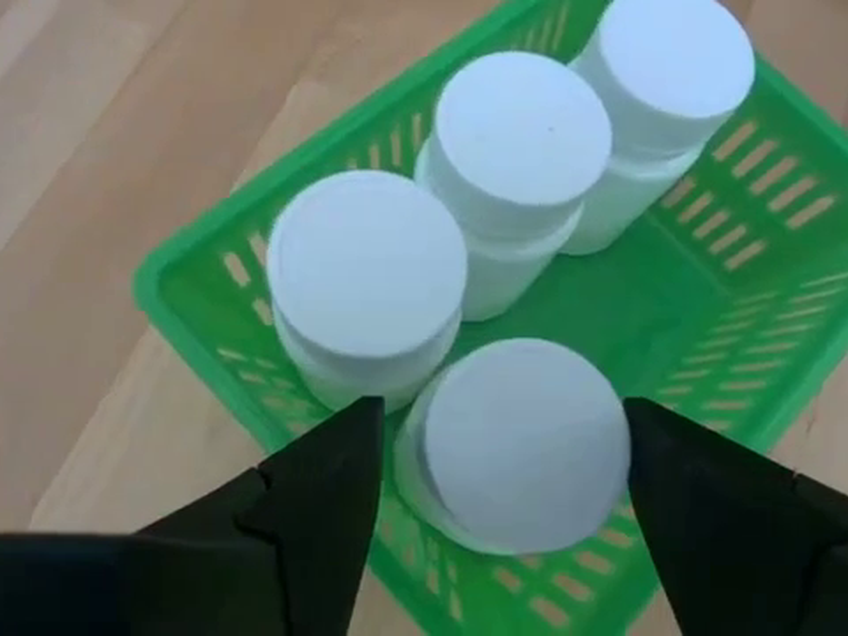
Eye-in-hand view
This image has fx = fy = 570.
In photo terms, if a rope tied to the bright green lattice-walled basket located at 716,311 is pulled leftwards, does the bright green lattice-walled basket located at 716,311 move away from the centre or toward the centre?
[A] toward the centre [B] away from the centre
[A] toward the centre
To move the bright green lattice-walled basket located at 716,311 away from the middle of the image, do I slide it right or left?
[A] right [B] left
[A] right
